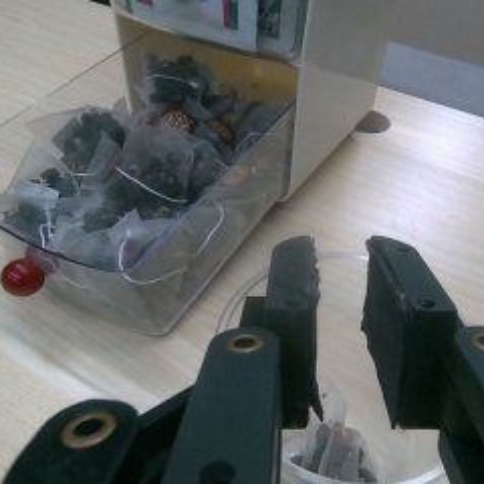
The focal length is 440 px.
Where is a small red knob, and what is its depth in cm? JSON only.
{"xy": [23, 275], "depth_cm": 19.3}
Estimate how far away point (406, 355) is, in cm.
7.5
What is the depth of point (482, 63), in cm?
135.6
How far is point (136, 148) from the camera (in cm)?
20.7
